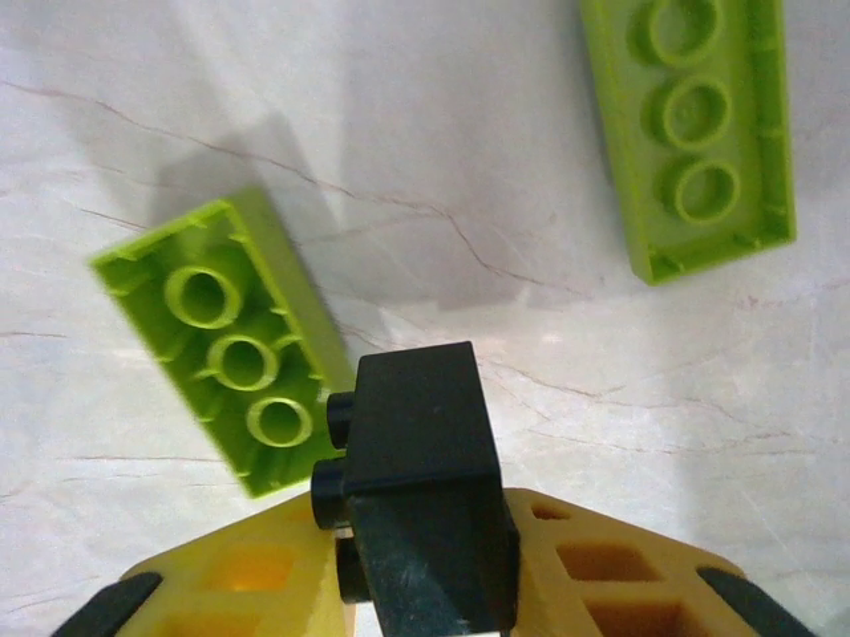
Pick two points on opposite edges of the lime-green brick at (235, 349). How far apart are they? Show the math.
Real size ≈ 3.6 cm
Opposite edges: (173, 382), (321, 304)
Size in the image = sqrt((321 - 173)^2 + (382 - 304)^2) = 167 px
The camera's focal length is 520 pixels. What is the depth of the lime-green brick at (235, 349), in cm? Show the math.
Depth = focal length * real size / size in the image = 520 * 3.6 / 167 = 11.2 cm
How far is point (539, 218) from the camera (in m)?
0.120
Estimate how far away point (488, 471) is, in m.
0.064
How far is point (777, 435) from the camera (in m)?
0.144
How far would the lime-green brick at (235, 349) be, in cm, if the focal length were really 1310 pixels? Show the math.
Depth = focal length * real size / size in the image = 1310 * 3.6 / 167 = 28.2 cm
